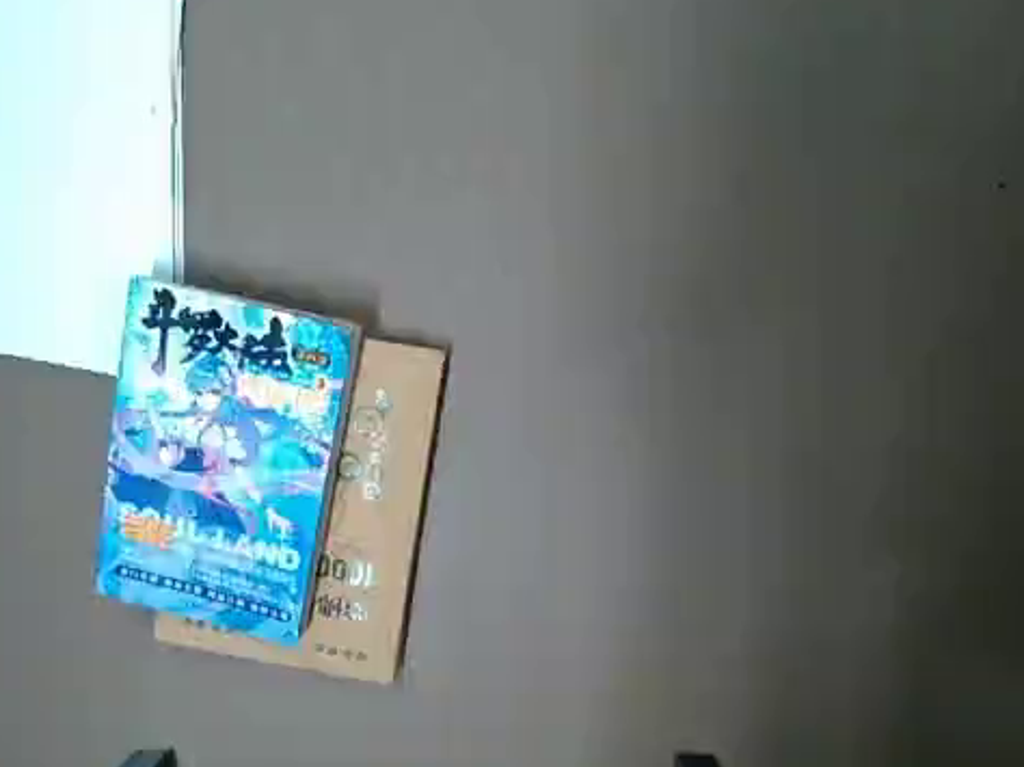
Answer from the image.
Width of the book at pixel (234,385) please. I need it in mm.

147

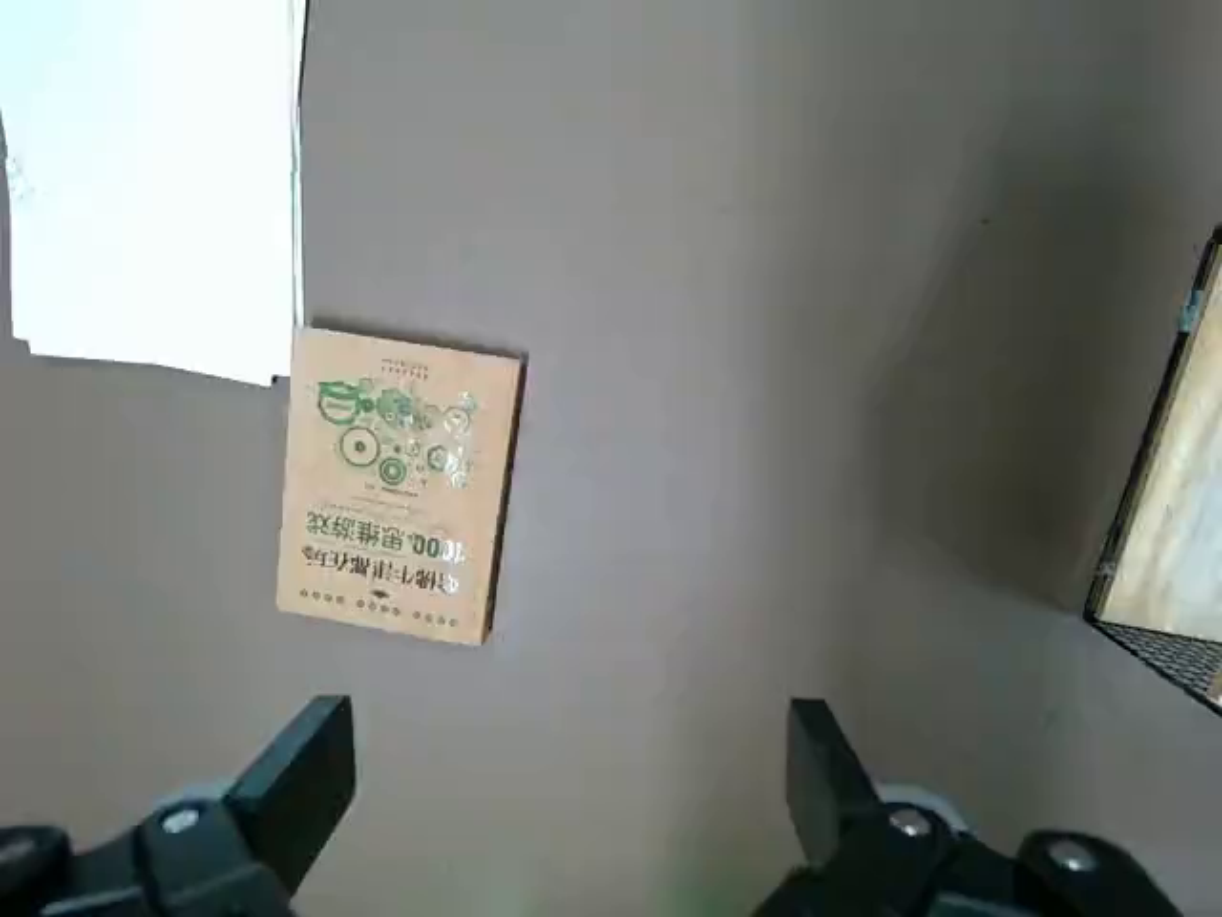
Width of the tan-brown book please. I need it in mm.

174

